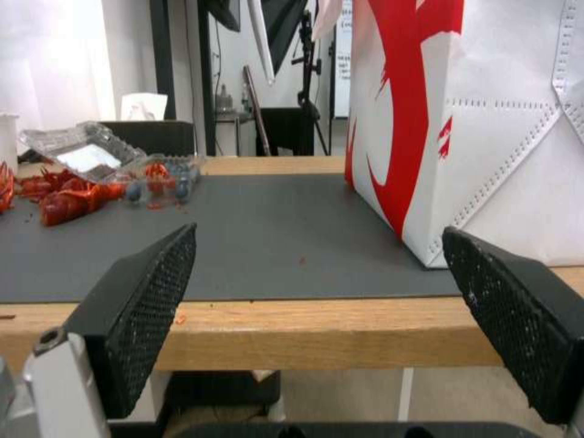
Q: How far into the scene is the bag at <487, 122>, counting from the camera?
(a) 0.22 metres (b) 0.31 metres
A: a
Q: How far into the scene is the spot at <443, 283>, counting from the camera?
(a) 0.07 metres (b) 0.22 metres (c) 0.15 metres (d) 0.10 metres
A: b
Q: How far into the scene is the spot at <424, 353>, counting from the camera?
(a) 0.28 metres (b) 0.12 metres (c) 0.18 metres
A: c
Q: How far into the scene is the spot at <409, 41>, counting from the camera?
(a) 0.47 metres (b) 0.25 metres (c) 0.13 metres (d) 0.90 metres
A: b
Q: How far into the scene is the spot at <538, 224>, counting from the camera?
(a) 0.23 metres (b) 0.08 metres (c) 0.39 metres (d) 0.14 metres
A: a
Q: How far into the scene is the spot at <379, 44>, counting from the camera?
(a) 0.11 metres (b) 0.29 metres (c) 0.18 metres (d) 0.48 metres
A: b
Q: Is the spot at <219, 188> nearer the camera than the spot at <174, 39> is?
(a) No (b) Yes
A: b
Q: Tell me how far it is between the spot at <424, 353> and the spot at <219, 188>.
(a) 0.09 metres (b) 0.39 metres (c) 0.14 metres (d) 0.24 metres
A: b
